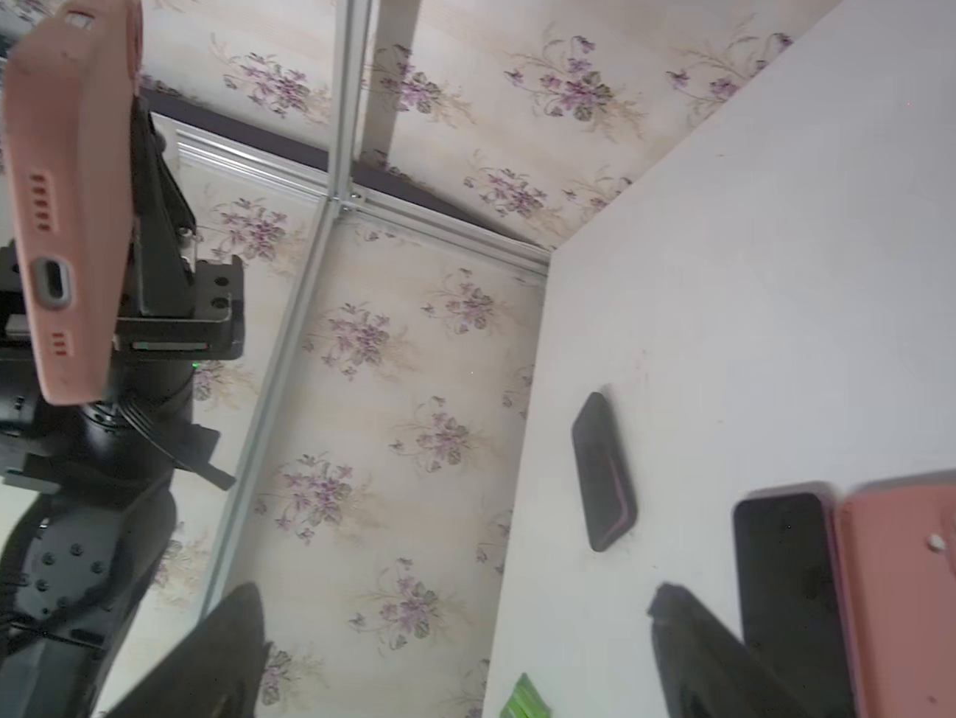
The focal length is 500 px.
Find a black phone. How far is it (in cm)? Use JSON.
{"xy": [607, 494], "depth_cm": 49.5}
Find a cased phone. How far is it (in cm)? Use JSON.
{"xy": [68, 159], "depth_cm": 8.6}
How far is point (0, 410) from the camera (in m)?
0.269
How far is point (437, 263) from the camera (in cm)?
87.1
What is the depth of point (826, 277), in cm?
33.9
